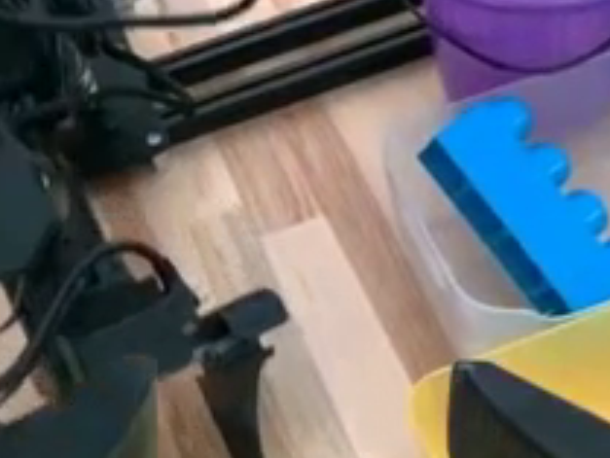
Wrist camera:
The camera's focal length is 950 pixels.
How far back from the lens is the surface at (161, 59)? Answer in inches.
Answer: The range from the camera to the surface at (161, 59) is 27.3 in.
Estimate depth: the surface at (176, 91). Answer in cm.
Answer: Looking through the camera, the surface at (176, 91) is about 66.4 cm away.
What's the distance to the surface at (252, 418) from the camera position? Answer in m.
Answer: The estimated depth of the surface at (252, 418) from the camera is 0.478 m.
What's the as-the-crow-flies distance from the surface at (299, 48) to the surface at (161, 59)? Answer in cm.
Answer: Measured in 3D, the distance from the surface at (299, 48) to the surface at (161, 59) is 10.2 cm.
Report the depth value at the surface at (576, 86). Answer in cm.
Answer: The surface at (576, 86) sits 56.4 cm from the camera.
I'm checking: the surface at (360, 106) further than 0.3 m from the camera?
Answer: yes
